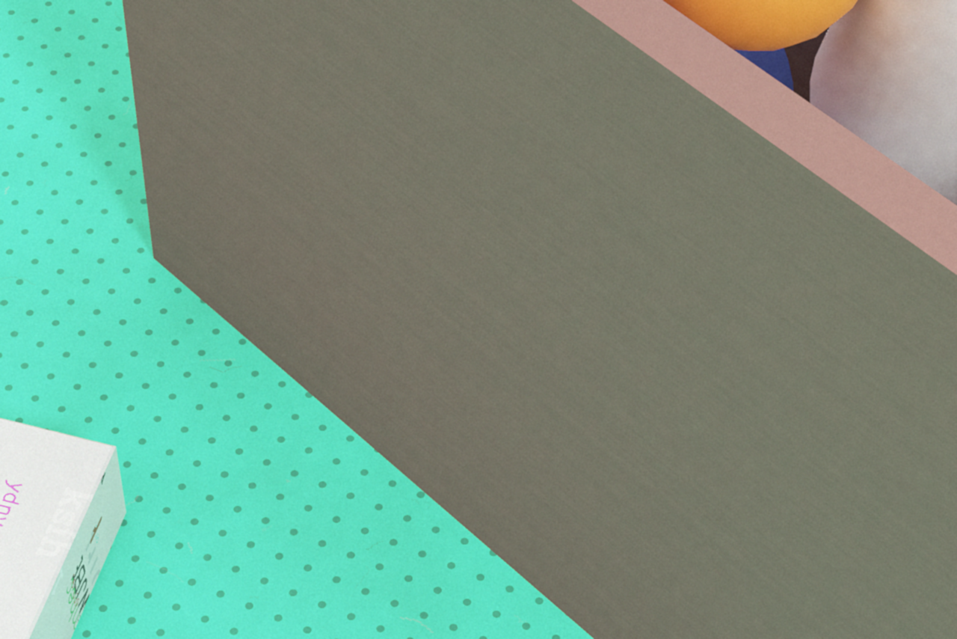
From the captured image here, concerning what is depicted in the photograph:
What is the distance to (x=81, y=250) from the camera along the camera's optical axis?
2.403ft

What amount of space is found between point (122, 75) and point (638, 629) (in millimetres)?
268

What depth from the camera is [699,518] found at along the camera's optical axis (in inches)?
22.55

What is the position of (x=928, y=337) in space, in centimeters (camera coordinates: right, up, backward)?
(8.7, -0.3, -46.6)

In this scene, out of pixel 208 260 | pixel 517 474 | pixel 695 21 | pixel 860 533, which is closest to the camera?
pixel 860 533

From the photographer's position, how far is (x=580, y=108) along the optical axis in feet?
1.68

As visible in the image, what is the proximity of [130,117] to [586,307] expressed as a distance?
25.8 cm

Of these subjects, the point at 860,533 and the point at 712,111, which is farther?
the point at 860,533

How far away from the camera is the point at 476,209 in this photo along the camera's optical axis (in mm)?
568

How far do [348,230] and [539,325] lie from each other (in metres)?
0.07

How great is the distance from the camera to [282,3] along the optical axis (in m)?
0.58

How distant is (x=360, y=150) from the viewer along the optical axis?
23.41 inches

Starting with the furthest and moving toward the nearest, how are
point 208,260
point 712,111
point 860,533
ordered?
point 208,260 > point 860,533 > point 712,111

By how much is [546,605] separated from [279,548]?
0.249 feet

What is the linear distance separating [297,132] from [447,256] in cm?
5.5

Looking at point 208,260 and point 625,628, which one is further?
point 208,260

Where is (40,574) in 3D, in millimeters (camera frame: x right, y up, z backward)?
(-113, -66, -622)

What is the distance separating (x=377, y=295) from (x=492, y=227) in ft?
0.24

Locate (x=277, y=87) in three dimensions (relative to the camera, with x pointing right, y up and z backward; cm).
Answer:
(-5.1, 5.8, -60.9)

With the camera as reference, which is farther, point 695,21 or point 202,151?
point 202,151

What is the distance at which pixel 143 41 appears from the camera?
0.65 m

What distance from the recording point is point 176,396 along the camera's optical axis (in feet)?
2.29

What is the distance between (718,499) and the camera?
1.840ft
